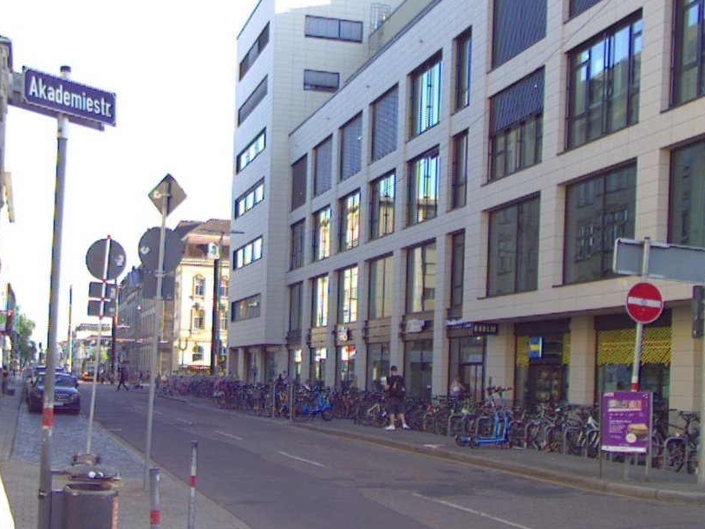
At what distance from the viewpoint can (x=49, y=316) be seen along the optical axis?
188 inches

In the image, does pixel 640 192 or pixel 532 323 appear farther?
pixel 532 323

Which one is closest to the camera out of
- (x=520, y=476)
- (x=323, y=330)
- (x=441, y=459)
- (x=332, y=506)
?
(x=332, y=506)

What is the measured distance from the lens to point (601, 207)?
6459 centimetres

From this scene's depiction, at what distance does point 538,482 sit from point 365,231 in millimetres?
38909

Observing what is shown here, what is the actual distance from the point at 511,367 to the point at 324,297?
845 inches

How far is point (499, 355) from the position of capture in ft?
119

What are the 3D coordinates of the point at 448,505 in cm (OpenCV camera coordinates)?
(111, 271, 1015)

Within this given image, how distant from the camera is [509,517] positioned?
949cm

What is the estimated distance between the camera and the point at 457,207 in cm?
4060

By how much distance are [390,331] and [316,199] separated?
1559 cm

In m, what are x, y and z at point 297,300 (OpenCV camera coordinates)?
(-4.23, 2.60, 65.76)

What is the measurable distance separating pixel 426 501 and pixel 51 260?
672 cm

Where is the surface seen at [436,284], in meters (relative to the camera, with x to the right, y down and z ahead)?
(3.79, 0.96, 41.72)

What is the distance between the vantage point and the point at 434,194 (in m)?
42.8

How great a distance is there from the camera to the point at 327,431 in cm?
2138

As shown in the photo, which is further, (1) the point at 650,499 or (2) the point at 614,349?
(2) the point at 614,349

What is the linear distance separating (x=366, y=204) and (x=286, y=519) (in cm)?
4297

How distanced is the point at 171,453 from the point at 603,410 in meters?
7.28

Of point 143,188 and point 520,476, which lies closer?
point 143,188

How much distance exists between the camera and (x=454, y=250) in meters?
42.0

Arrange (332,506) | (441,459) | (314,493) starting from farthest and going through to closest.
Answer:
(441,459) → (314,493) → (332,506)

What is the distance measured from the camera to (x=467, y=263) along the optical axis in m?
36.7
